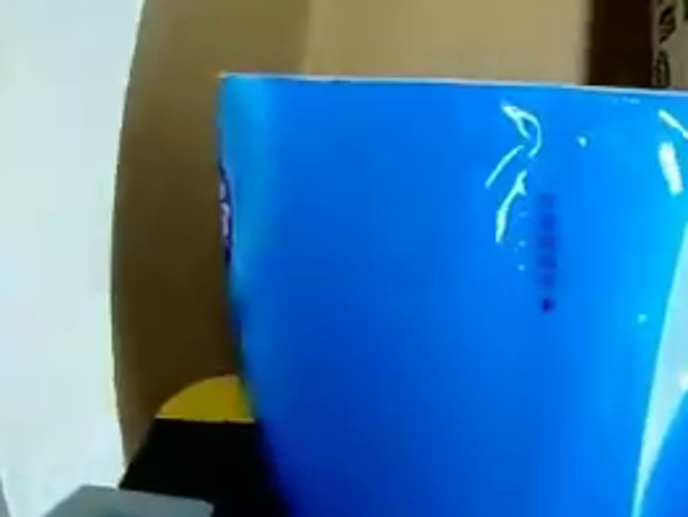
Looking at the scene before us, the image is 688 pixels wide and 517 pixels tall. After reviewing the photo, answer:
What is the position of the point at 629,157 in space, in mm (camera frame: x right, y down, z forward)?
(35, -12, 61)

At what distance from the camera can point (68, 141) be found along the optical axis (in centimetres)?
20.8

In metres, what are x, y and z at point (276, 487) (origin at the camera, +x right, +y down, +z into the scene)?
(-0.013, 0.037, 0.082)

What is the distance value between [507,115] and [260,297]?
0.042m

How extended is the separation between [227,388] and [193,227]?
0.043m

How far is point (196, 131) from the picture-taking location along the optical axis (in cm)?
12.6

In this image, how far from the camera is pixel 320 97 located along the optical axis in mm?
72

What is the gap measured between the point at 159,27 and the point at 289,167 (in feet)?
0.183

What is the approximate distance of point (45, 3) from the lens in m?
0.208

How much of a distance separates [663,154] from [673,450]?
0.137ft

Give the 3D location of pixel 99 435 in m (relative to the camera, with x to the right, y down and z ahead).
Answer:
(-0.111, 0.081, 0.217)

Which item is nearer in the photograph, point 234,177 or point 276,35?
point 234,177

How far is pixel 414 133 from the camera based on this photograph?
0.225 ft

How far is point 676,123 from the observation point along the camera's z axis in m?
0.058

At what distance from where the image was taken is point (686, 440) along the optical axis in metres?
0.062

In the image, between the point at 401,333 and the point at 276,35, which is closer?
the point at 401,333

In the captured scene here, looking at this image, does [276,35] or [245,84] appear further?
[276,35]

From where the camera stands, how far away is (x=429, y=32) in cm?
16.6

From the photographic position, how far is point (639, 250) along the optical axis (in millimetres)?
61

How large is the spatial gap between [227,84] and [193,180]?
5.5cm
